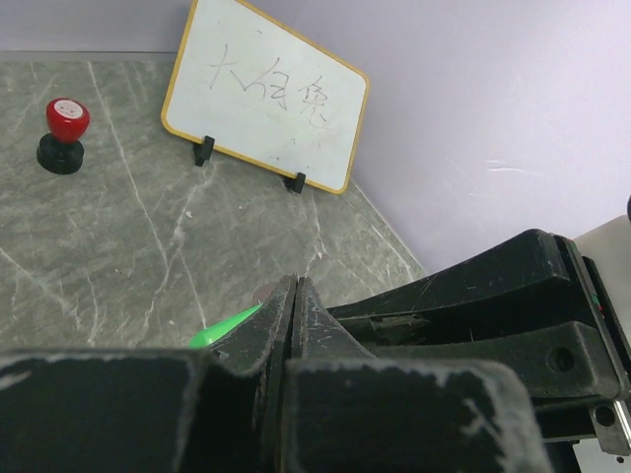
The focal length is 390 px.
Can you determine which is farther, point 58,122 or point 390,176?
point 390,176

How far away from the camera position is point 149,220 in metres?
0.435

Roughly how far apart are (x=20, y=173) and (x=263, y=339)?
415mm

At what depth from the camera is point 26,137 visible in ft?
1.316

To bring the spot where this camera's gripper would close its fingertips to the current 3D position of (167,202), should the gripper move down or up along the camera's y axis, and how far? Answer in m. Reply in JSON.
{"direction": "up", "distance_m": 0.063}

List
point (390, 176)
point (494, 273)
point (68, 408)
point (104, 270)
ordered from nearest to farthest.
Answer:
point (68, 408)
point (494, 273)
point (104, 270)
point (390, 176)

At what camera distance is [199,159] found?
1.657ft

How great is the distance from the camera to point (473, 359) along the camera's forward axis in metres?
0.137

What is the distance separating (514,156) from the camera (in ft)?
1.996

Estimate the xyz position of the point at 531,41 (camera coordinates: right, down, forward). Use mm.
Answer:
(310, -282, 545)

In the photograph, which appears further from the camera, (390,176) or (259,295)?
(390,176)

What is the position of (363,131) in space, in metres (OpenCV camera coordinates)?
(0.093, -0.205, 0.737)

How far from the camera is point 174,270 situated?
16.59 inches

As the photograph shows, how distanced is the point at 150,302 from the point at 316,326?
1.121ft

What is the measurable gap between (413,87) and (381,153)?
13.0cm

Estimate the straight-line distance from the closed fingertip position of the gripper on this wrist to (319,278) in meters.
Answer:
0.394

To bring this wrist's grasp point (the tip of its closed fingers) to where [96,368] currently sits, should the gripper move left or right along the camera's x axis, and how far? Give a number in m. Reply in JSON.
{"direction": "left", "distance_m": 0.020}

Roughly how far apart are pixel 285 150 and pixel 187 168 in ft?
0.479

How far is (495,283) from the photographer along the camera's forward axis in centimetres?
14.4

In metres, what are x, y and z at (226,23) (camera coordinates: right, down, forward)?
(-0.120, -0.293, 0.520)

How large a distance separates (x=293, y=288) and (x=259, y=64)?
1.648 ft

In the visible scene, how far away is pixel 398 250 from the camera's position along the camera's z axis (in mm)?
690

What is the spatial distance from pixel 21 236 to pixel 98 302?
90mm

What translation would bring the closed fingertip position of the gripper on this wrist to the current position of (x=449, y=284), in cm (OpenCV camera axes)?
(5.3, -0.1, 0.6)

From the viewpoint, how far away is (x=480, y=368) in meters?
0.034

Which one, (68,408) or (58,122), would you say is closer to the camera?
(68,408)

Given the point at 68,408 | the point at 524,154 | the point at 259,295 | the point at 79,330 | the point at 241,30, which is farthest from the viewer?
the point at 524,154
